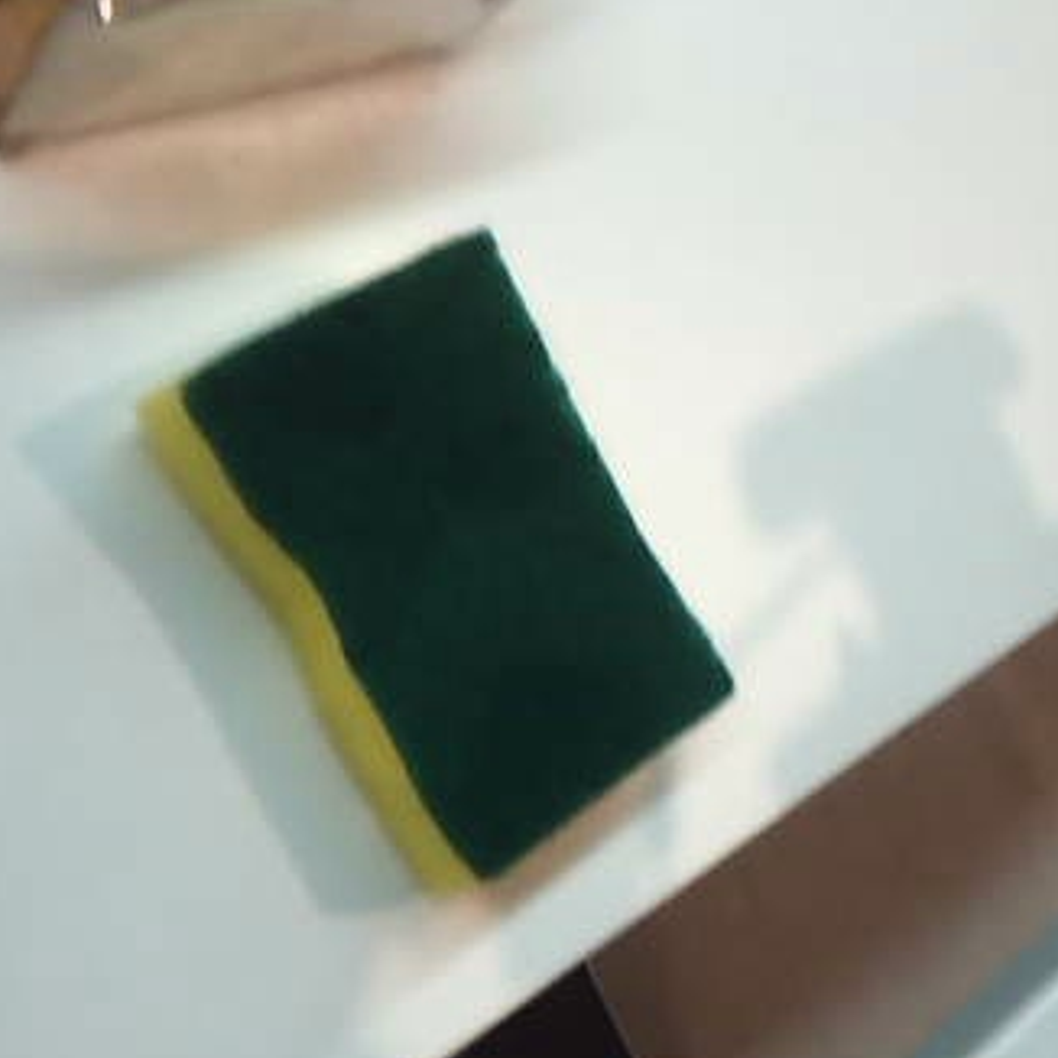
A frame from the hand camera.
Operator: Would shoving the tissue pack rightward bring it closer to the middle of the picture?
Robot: yes
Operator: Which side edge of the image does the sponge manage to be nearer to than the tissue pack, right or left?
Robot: right
